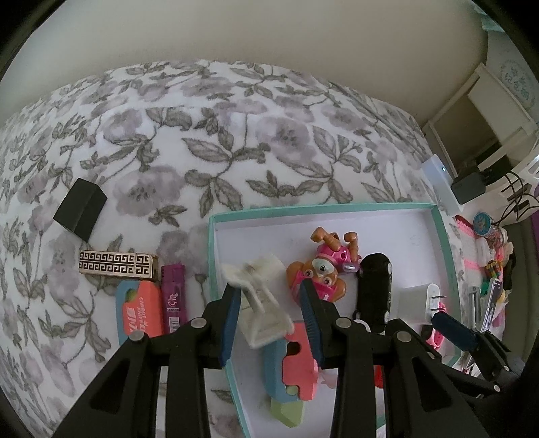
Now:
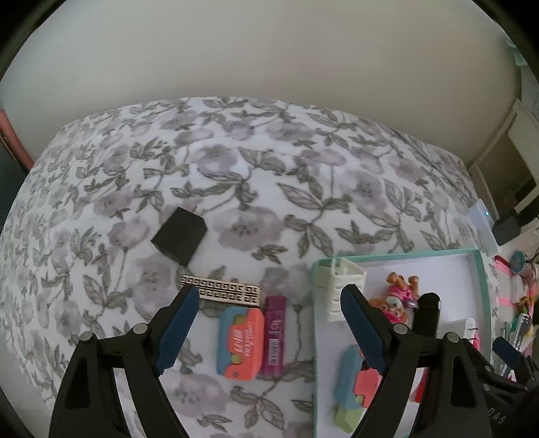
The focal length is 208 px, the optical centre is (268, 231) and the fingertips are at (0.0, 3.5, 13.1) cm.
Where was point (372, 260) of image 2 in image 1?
[292, 213]
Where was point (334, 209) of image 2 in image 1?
[245, 159]
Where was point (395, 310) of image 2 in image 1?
[325, 276]
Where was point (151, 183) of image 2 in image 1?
[63, 160]
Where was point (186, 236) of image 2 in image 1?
[81, 208]
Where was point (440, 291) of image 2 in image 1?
[388, 251]
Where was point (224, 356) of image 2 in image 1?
[122, 339]
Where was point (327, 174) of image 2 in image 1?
[241, 122]
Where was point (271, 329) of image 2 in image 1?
[168, 305]
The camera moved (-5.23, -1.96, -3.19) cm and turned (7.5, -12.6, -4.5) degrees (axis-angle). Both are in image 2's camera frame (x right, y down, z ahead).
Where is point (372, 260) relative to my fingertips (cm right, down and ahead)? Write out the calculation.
Match in image 1: (292, 213)
Lens distortion: too large to triangulate
Depth by eye ≈ 19.3 cm
Right of the camera ≈ 10.7 cm
Down from the camera ≈ 3.0 cm
Offset = (right, down, depth) − fingertips = (10.7, 3.0, 19.3) − (0.0, 3.5, 13.1) = (10.7, -0.5, 6.2) cm
Between the fingers? no
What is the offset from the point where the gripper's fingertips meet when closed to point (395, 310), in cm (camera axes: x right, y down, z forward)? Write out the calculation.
Match in image 1: (325, 276)
Lens distortion: too large to triangulate
Depth by eye ≈ 15.8 cm
Right of the camera ≈ 11.9 cm
Down from the camera ≈ 7.4 cm
Offset = (right, down, depth) − fingertips = (11.9, 7.4, 15.8) − (0.0, 3.5, 13.1) = (11.9, 3.9, 2.7) cm
Between the fingers? no
